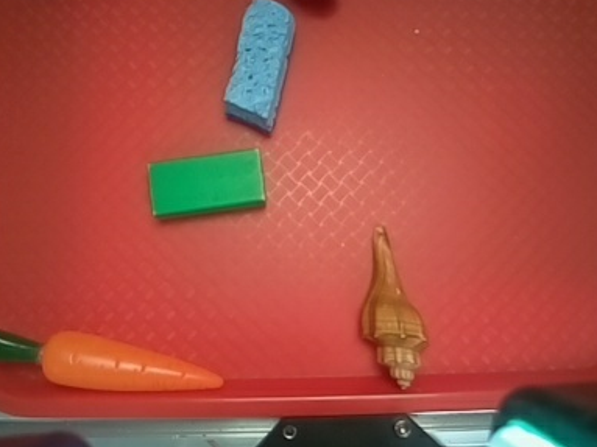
Say which is more distant from the camera: the point at (x=482, y=156) or the shell at (x=390, y=315).
the point at (x=482, y=156)
Is the camera more than 100 mm away from the point at (x=250, y=352)?
yes
Could you estimate how far the point at (x=106, y=192) is from the camera (mm)?
about 292 mm
